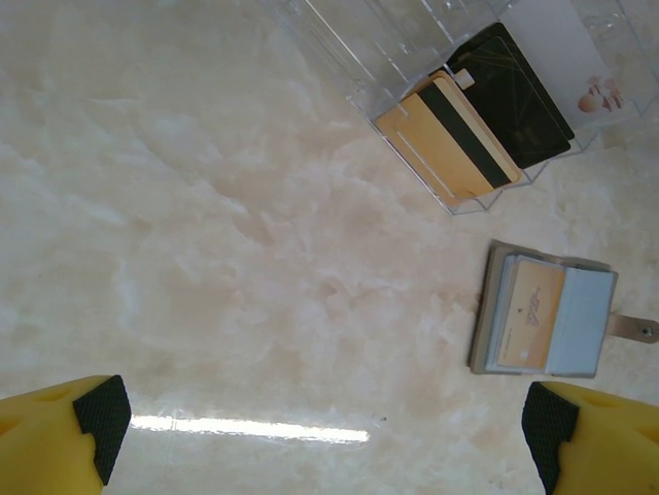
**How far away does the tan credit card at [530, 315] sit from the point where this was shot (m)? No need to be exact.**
0.34 m.

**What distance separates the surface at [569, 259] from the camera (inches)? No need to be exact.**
14 in.

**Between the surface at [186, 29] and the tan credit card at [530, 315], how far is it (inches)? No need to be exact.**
13 in.

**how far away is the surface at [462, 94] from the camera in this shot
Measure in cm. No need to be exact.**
24 cm.

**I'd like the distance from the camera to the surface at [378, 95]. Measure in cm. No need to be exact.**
27 cm.

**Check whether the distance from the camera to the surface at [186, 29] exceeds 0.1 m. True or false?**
True.

